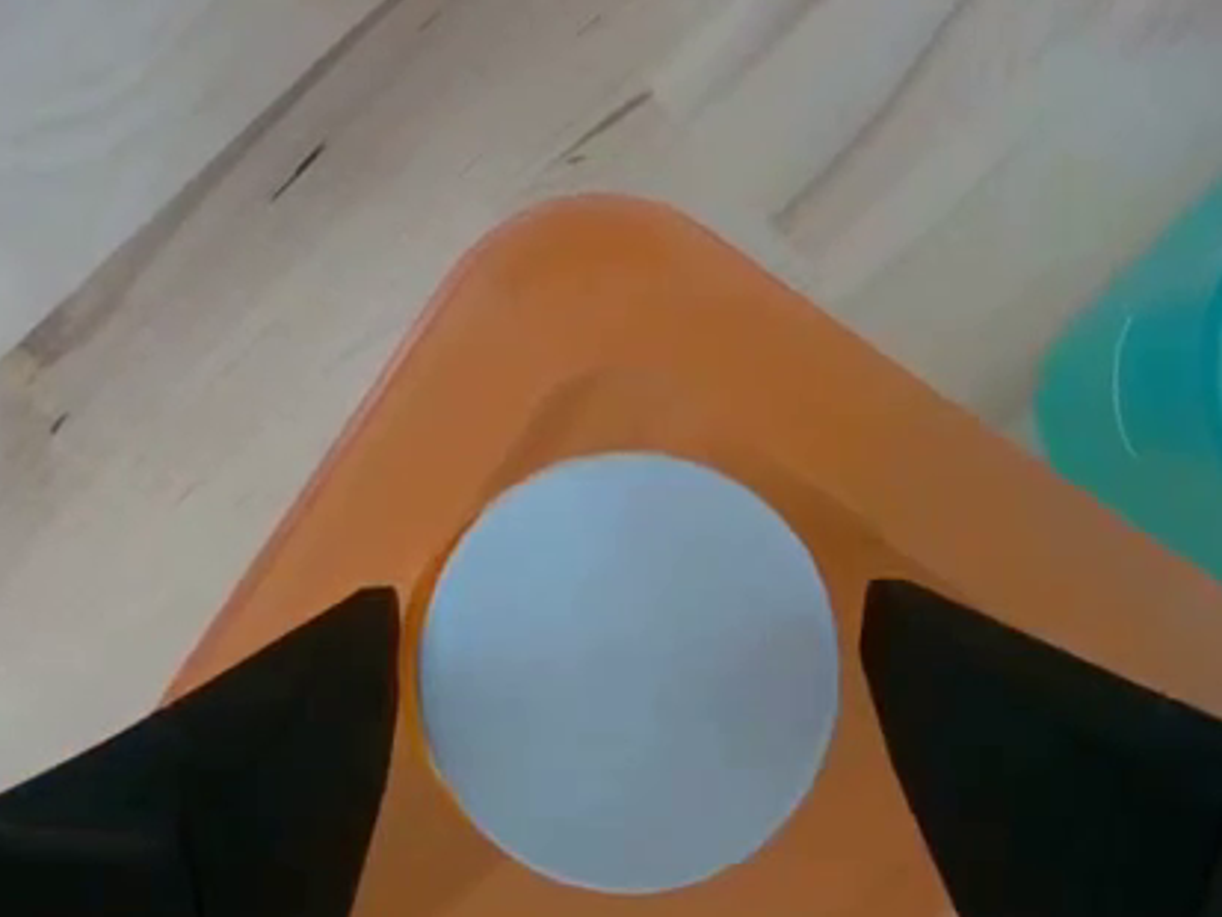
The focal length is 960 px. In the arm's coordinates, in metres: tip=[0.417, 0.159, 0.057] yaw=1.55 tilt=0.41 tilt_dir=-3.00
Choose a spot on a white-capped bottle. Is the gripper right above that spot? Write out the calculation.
White-capped bottle: pixel (625, 667)
Spot straight below the gripper: (627, 625)
Gap right in the image ≈ -0.001 m
Gap up in the image ≈ -0.003 m
Image right, in the arm's axes = (cos(yaw), sin(yaw)) = (cos(1.55), sin(1.55)) = (0.021, 1.000)
Image up, in the arm's axes = (-sin(yaw), cos(yaw)) = (-1.000, 0.021)
Move = gap right × image right + gap up × image up = -0.001 × (0.021, 1.000) + (-0.003) × (-1.000, 0.021) = (0.003, -0.001) m
Target = tip + move = (0.417, 0.159) + (0.003, -0.001) = (0.420, 0.158) m
Length of the move = √(0.003² + (-0.001)²) = 0.003 m
Lined up (within 0.02 m)? 0.003 < 0.02, so yes
